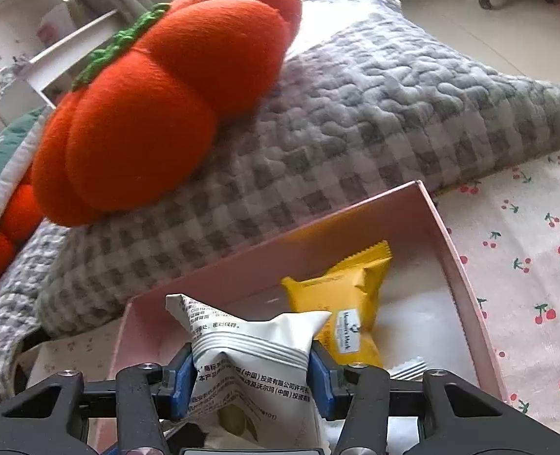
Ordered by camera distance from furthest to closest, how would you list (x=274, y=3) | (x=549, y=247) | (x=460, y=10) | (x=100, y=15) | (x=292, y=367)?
(x=100, y=15) → (x=460, y=10) → (x=274, y=3) → (x=549, y=247) → (x=292, y=367)

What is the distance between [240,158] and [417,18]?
1.509 m

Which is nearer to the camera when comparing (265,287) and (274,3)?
(265,287)

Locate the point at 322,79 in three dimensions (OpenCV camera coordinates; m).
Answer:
(0.040, -0.137, 0.317)

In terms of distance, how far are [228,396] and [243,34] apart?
0.257 meters

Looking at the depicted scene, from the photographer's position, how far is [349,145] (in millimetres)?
269

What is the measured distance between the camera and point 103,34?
1460mm

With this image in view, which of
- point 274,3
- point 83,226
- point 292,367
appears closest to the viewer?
point 292,367

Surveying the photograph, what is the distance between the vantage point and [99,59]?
0.316 metres

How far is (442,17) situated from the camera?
1.248 m

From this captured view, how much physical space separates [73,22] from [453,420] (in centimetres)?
225.2

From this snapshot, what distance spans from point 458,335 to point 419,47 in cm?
25.4

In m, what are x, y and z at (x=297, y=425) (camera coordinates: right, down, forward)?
(0.007, 0.068, 0.113)

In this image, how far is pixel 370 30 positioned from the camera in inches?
14.52

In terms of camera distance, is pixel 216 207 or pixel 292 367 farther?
pixel 216 207

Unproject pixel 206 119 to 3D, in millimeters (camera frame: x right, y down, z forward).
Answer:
(-55, -84, 270)

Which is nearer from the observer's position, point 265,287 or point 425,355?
point 425,355

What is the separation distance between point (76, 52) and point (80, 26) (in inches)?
21.54

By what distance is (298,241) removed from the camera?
24.7cm

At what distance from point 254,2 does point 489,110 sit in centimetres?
21.1

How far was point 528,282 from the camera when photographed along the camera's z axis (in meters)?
0.181

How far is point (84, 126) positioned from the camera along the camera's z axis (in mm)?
266

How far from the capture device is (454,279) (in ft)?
0.627
